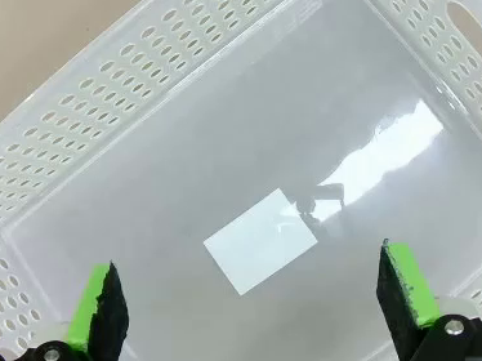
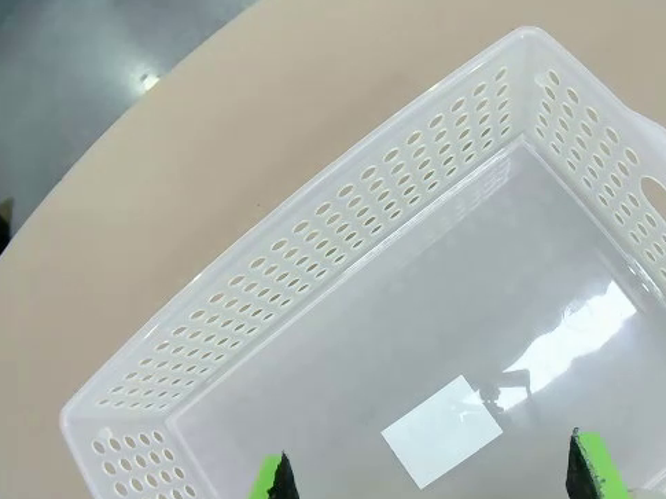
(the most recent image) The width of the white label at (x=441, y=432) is 5.1 cm.
